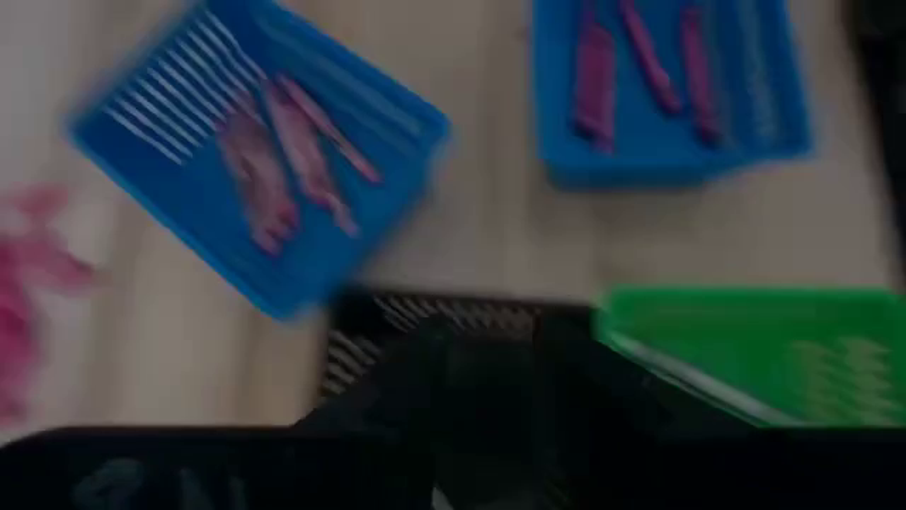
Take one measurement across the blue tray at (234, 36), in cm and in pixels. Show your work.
True span ≈ 14.6 cm
Edges: (158, 43), (382, 238)
Apparent span = √((382 − 158)² + (238 − 43)²) = 297 px
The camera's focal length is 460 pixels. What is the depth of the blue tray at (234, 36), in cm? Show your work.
Distance from the camera = focal length × true span ÷ apparent span = 460 × 14.6 ÷ 297 = 22.6 cm
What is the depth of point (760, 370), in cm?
21.7
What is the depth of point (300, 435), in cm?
3.5
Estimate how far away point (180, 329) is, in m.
0.245
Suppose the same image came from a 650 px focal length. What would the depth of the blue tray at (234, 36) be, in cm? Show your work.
Distance from the camera = focal length × true span ÷ apparent span = 650 × 14.6 ÷ 297 = 32.0 cm
